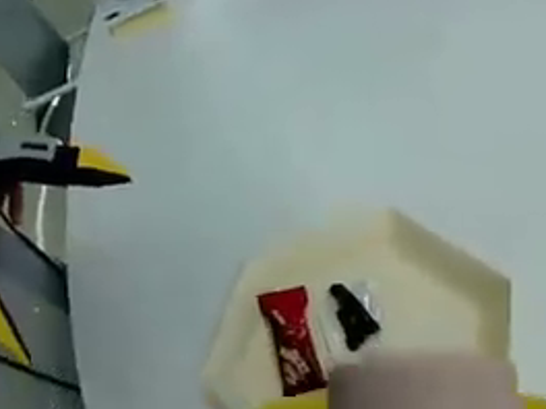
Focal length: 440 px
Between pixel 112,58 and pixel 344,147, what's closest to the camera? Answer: Pixel 344,147
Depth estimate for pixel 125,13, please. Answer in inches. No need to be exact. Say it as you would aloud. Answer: Thirty-nine inches
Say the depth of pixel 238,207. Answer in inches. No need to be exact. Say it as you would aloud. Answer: Seventeen inches
